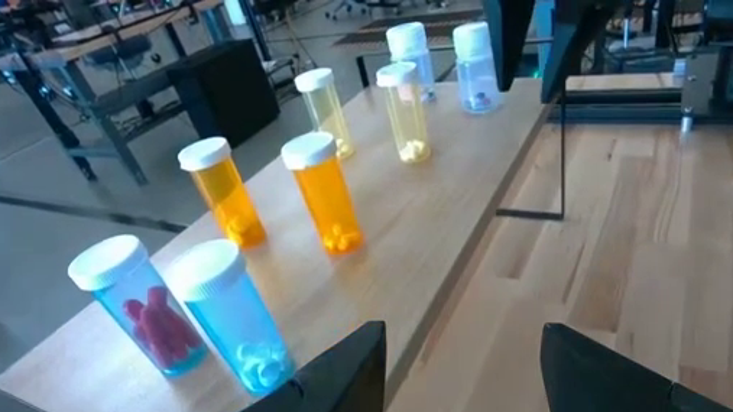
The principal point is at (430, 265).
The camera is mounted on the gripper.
Q: Output the position of the yellow bottle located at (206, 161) relative to the camera: x, y, z in centimeters, axes x right, y down, z forward.
A: (-12.1, -5.6, 25.3)
